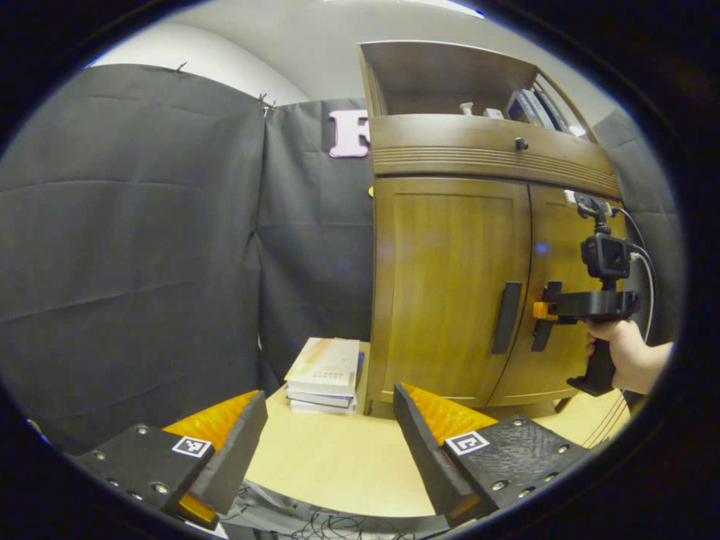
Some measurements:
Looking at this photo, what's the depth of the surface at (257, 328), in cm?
Roughly 96.5 cm.
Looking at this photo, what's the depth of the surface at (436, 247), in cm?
Roughly 41.3 cm.
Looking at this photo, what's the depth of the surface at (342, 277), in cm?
Roughly 102.5 cm.
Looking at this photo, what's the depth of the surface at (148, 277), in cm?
Roughly 52.7 cm.
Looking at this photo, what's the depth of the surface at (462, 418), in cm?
Roughly 9.4 cm.
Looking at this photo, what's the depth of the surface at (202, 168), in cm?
Roughly 69.3 cm.
